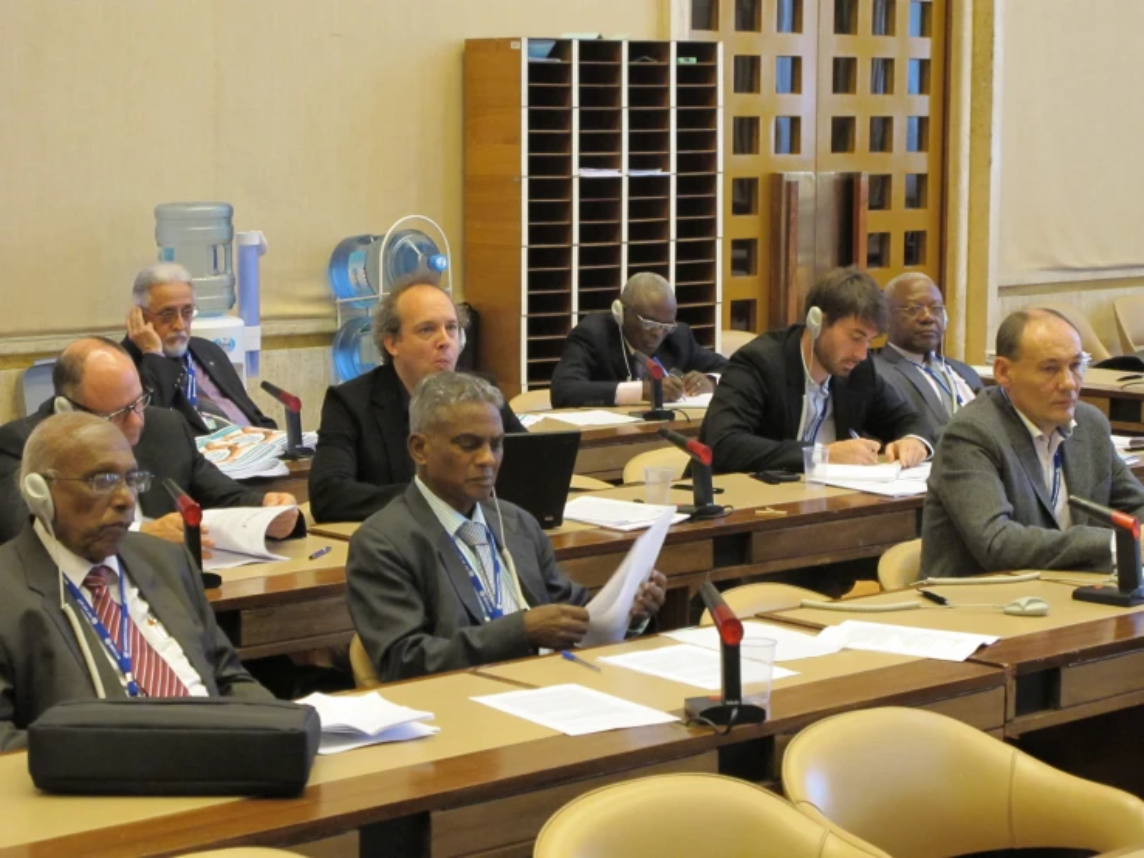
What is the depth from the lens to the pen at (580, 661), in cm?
331.4
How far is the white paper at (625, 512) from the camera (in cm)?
471.9
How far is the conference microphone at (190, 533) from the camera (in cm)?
379.1
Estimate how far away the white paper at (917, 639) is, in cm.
347.5
